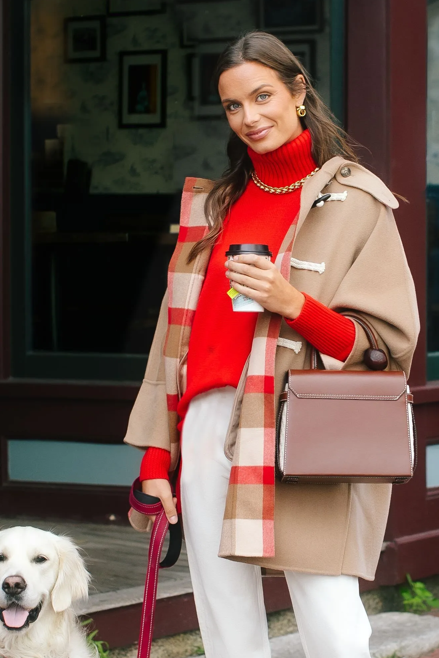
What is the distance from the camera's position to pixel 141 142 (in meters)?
7.10

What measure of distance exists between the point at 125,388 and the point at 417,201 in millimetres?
1487

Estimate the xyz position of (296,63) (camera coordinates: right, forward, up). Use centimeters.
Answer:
(19, 371, 64)

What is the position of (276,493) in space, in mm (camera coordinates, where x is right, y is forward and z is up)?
(134, 3611, -384)

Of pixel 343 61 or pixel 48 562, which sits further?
pixel 343 61

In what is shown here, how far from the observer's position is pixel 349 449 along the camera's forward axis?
11.4 feet

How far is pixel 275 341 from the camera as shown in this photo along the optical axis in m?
3.60

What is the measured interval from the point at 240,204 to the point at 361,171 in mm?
324

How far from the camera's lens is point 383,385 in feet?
11.6

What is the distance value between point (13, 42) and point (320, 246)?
369 cm

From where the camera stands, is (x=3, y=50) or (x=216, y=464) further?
(x=3, y=50)

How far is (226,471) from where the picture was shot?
370 centimetres

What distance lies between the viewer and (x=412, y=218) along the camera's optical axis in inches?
252

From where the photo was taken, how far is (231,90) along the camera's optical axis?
367 centimetres

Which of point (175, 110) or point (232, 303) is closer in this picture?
point (232, 303)

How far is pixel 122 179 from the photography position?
709 cm

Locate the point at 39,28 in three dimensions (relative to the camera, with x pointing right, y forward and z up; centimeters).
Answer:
(-81, 699, 136)

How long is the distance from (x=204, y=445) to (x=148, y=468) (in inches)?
7.1

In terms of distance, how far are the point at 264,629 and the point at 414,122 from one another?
3.13 meters

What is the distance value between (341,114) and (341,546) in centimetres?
321

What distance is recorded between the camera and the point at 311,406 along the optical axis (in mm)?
3493
